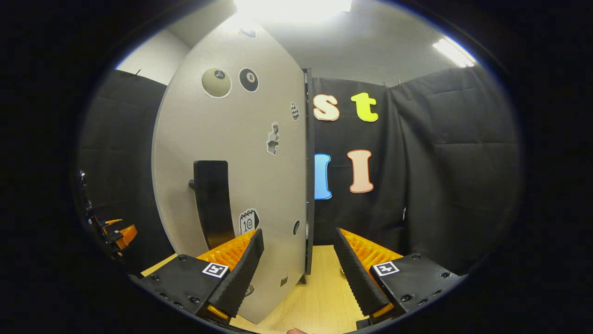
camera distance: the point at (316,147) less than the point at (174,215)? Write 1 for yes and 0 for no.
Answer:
0
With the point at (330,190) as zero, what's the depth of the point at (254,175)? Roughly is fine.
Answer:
-644 mm
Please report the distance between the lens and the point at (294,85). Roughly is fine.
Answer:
324 mm
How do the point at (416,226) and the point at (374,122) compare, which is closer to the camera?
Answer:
the point at (416,226)
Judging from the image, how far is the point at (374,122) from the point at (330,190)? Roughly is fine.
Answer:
600 mm
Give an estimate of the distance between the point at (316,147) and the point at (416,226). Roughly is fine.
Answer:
845 mm
